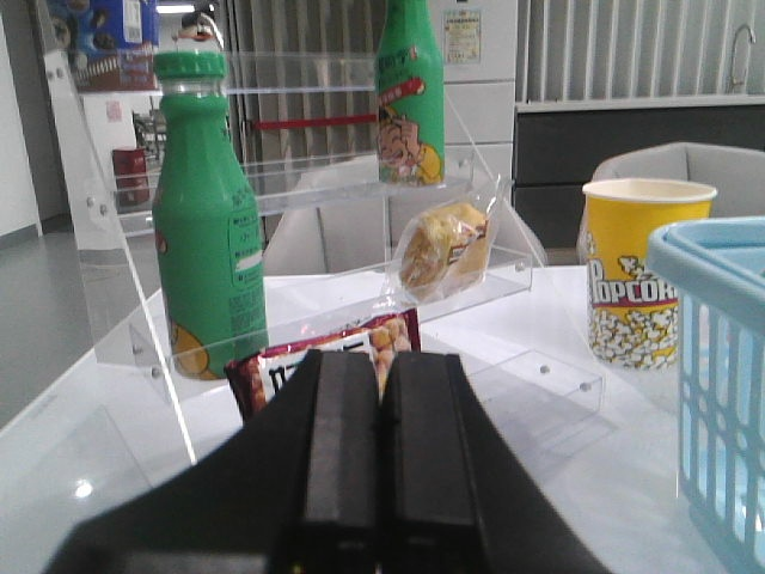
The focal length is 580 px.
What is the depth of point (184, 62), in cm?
34.2
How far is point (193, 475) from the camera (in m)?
0.072
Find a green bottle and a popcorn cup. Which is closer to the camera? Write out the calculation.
Green bottle: pixel (206, 214), depth ≈ 36.1 cm
Popcorn cup: pixel (634, 304), depth ≈ 58.0 cm
Compare the depths: 36.1 < 58.0
Answer: green bottle
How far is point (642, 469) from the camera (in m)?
0.447
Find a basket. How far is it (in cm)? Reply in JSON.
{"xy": [710, 257], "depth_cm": 31.8}
